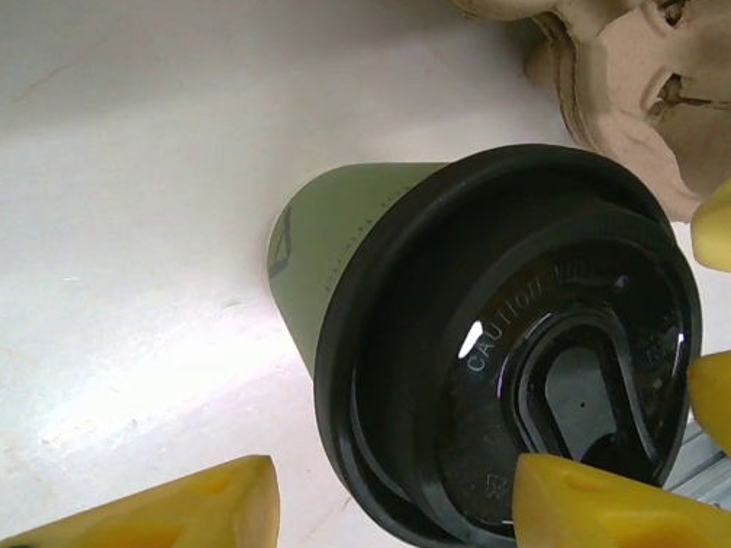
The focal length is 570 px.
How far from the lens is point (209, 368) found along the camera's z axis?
0.674 ft

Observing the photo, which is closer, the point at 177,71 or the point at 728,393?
the point at 728,393

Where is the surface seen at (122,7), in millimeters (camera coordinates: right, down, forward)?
(-70, -77, 167)

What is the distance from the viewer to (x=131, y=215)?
0.597 ft

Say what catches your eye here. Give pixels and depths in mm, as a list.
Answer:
- cup carrier (647, 26): 222 mm
- glossy black lid (402, 361): 94 mm
- takeout coffee (480, 338): 93 mm

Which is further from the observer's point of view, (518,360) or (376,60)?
(376,60)

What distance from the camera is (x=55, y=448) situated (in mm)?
191

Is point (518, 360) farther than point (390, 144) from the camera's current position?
No

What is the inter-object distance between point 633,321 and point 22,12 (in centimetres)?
17.4

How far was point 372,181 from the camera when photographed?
14.7 cm

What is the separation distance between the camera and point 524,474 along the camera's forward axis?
0.09 m

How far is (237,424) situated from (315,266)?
0.341 feet

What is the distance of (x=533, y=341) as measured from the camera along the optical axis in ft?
0.32

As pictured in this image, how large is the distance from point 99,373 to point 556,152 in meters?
0.16

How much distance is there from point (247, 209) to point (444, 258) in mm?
115

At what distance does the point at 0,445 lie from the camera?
185mm

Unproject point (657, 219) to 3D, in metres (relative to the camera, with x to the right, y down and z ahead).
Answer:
(0.062, -0.012, 0.118)

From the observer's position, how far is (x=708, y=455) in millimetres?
348
